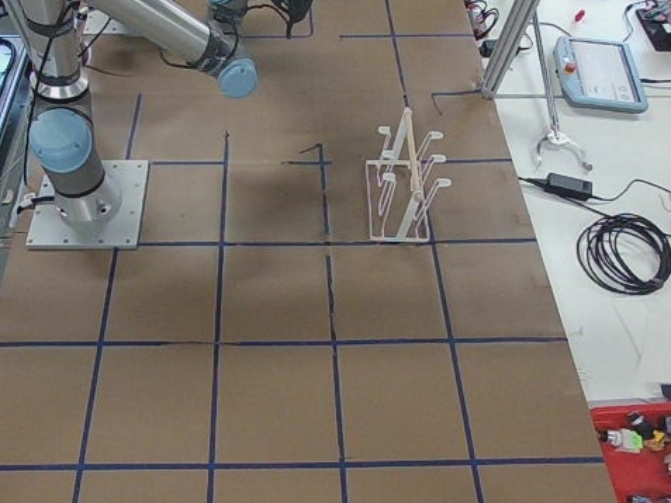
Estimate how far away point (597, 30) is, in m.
1.653
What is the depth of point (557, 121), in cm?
144.4
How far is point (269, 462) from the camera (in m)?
0.949
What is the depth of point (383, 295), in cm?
111.3
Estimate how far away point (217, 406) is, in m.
1.000
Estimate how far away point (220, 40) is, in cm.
93.7
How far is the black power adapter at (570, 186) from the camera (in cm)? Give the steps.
Endpoints: (548, 181), (592, 190)
Real size ≈ 10.9 cm
Size in pixels = √((592 - 548)² + (190 - 181)²) = 45 px
Focal length ≈ 520 px
Depth = focal length · real size / size in pixels = 520 · 10.9 / 45 = 126.0 cm
